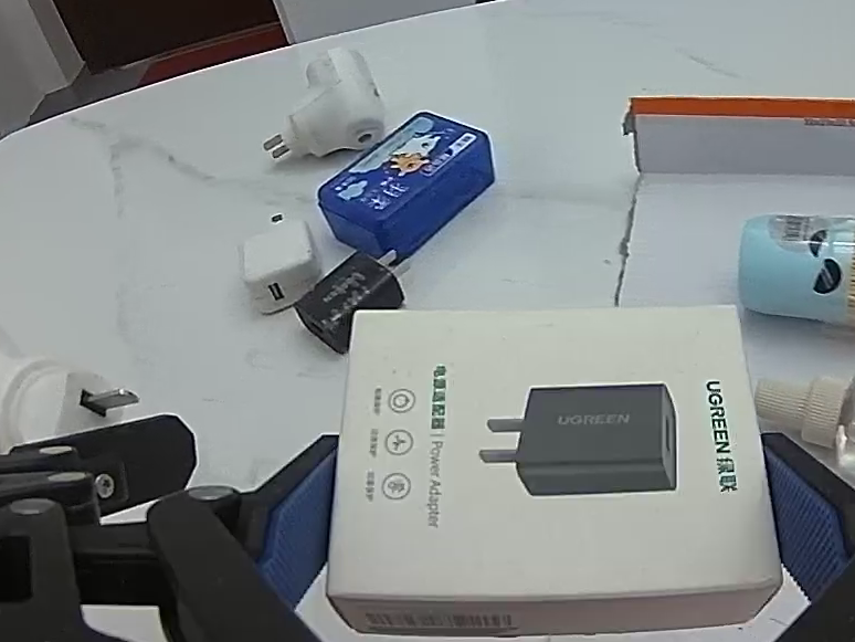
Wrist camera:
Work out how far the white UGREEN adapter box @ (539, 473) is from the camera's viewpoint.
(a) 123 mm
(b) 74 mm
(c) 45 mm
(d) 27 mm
(a) 123 mm

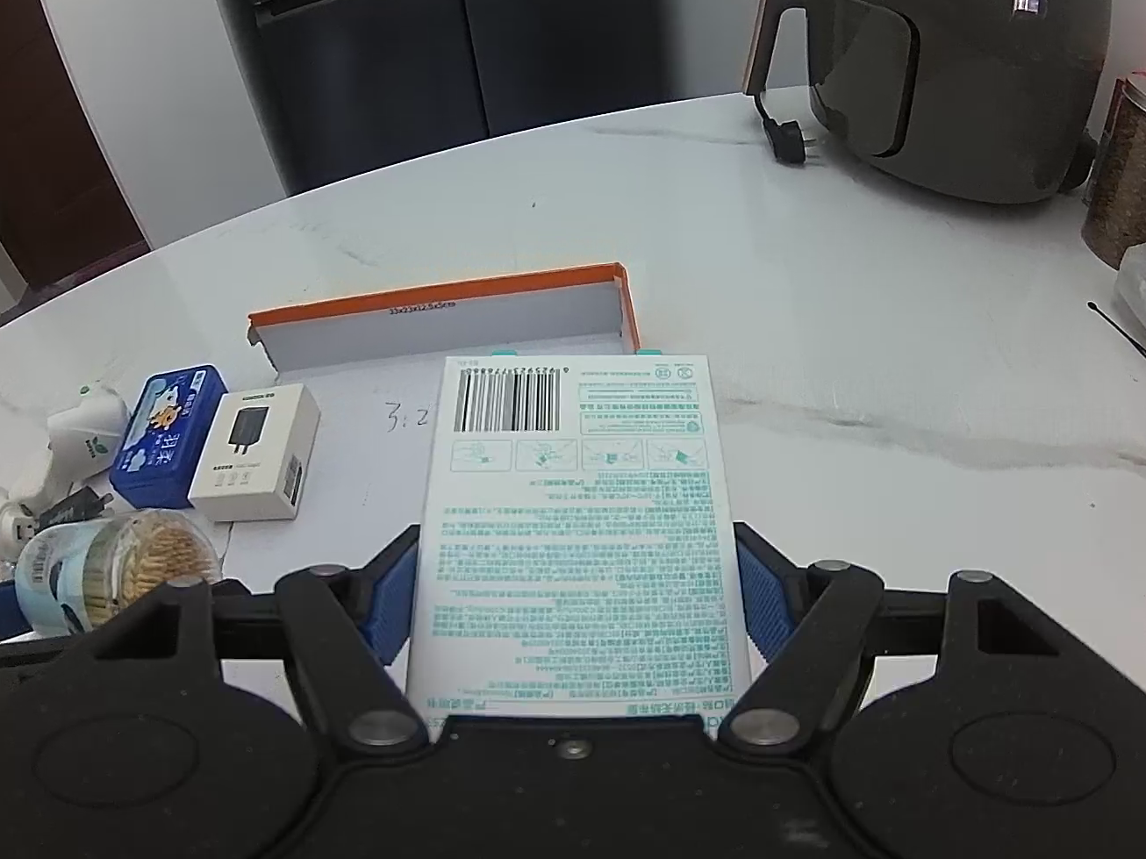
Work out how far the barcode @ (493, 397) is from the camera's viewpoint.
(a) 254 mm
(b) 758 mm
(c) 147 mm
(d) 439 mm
(c) 147 mm

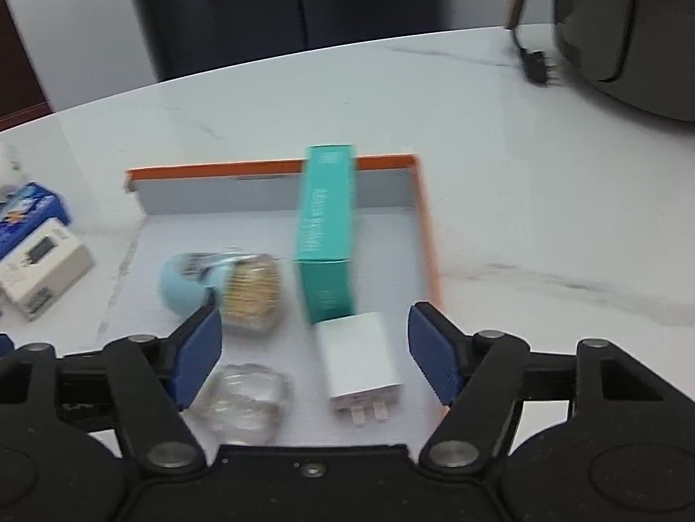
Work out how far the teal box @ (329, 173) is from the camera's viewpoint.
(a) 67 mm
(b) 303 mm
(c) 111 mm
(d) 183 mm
(b) 303 mm

